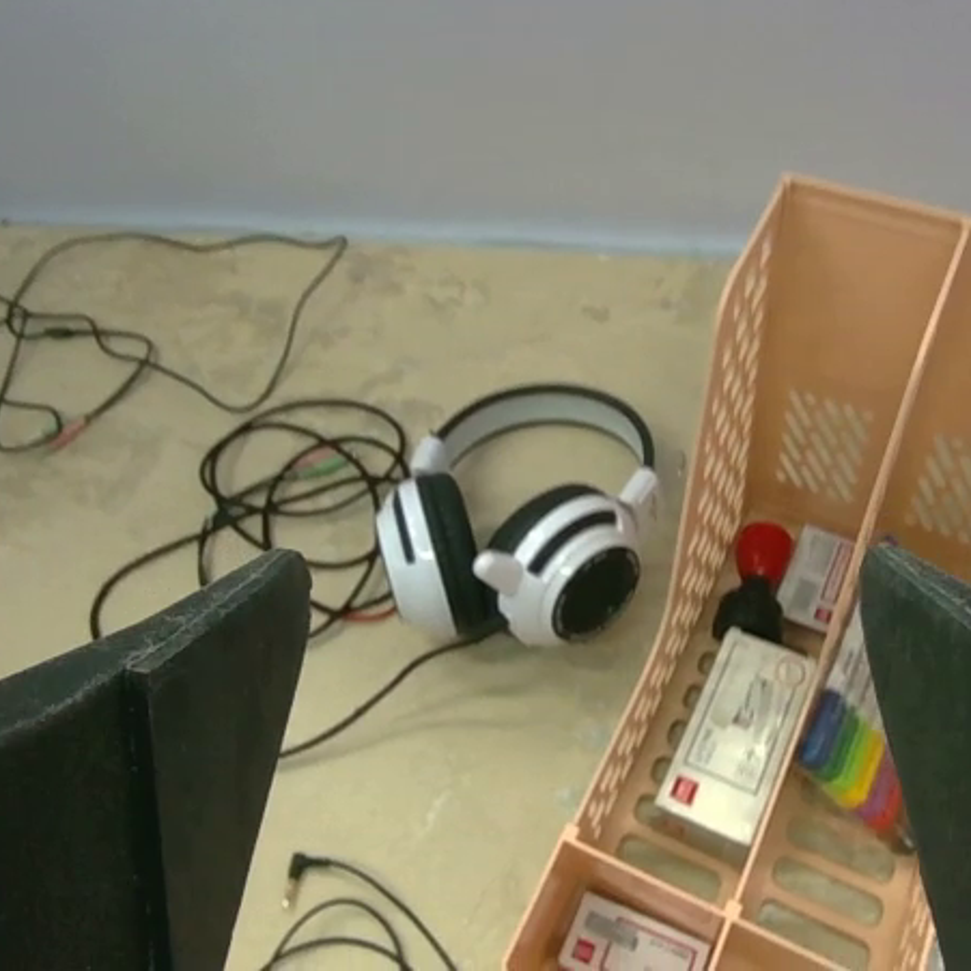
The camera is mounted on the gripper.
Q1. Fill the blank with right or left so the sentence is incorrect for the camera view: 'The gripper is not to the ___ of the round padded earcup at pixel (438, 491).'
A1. right

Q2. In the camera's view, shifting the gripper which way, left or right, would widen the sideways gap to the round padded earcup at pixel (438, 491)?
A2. right

